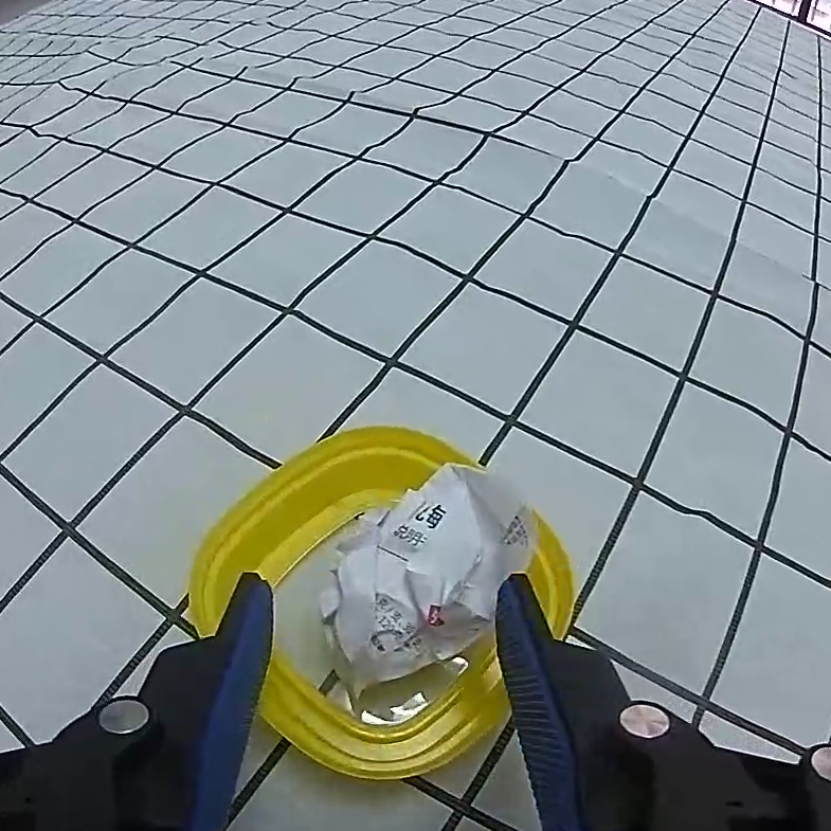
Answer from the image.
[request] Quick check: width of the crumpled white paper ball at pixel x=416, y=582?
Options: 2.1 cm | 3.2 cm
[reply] 3.2 cm
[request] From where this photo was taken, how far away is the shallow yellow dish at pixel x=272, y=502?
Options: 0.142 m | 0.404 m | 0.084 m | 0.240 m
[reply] 0.142 m
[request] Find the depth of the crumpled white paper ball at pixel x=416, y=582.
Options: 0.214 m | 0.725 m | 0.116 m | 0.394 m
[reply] 0.116 m
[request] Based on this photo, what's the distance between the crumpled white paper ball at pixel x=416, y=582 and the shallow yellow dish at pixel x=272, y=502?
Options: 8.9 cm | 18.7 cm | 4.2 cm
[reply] 4.2 cm
